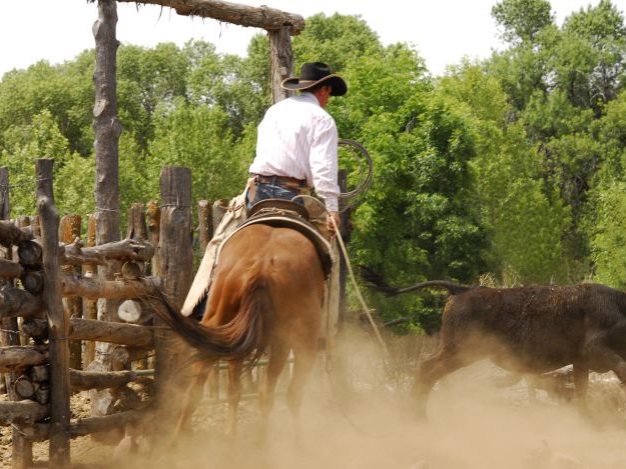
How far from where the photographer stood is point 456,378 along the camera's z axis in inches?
819

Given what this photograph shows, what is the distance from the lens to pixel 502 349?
18076mm

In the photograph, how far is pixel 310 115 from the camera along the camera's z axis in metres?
13.6

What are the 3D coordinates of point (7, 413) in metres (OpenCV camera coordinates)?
(-1.97, 1.16, 11.95)

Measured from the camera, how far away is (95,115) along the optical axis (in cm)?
2389

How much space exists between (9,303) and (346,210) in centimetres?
624

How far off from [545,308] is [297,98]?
5151 millimetres

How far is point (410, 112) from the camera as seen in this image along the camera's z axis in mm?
72967

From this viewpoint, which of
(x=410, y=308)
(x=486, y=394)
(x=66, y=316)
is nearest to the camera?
(x=66, y=316)

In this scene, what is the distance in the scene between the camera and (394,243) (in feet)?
230

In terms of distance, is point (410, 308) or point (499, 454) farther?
point (410, 308)

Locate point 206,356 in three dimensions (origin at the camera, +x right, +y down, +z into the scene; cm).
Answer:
(-67, 77, 1162)

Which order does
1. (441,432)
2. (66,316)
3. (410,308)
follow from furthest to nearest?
(410,308), (441,432), (66,316)

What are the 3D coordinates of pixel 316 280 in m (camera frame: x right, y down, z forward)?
(0.02, 0.32, 12.74)

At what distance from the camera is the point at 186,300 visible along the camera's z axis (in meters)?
13.1

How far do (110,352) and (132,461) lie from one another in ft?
6.82

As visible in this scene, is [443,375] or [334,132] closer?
[334,132]

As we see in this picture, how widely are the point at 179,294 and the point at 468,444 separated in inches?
114

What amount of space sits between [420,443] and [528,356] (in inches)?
115

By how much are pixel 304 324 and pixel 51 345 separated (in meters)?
1.73

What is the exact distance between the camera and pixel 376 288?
58.5 feet

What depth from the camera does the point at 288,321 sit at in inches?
491

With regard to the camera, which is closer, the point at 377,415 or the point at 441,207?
the point at 377,415
